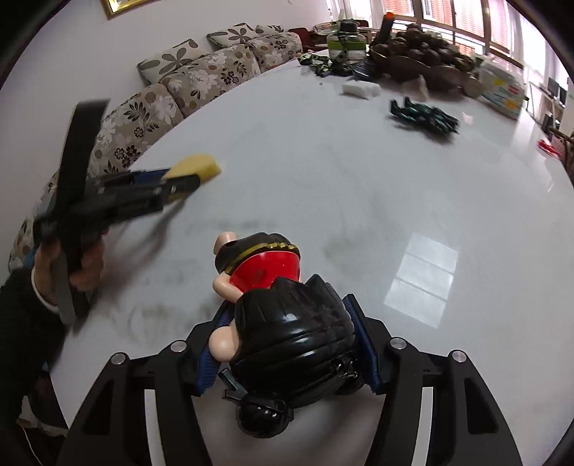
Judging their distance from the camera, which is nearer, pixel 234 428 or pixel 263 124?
pixel 234 428

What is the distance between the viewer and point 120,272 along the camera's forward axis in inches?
6.98

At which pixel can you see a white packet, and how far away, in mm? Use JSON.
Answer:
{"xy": [360, 88], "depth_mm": 262}

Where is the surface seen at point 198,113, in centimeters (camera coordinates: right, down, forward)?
(-19.5, -29.8, 38.5)

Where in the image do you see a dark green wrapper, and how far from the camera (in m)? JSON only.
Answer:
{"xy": [424, 117], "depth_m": 0.189}

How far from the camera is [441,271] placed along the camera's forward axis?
117 mm

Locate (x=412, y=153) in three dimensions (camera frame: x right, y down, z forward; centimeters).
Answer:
(12.6, -9.7, 18.1)

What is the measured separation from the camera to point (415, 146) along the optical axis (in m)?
0.186

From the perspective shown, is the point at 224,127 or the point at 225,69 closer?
the point at 224,127

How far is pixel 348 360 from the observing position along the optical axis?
0.253 ft

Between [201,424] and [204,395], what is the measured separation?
2.1cm

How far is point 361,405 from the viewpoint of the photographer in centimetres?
9.0

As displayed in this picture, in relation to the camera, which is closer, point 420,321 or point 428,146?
point 420,321

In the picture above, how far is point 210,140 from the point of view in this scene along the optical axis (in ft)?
0.910

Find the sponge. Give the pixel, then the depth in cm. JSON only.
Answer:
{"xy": [195, 166], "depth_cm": 20.7}

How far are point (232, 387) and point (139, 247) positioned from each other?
0.181 m

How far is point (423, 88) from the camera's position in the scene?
23.1cm

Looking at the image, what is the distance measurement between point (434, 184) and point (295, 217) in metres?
0.127

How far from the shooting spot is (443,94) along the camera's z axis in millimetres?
259
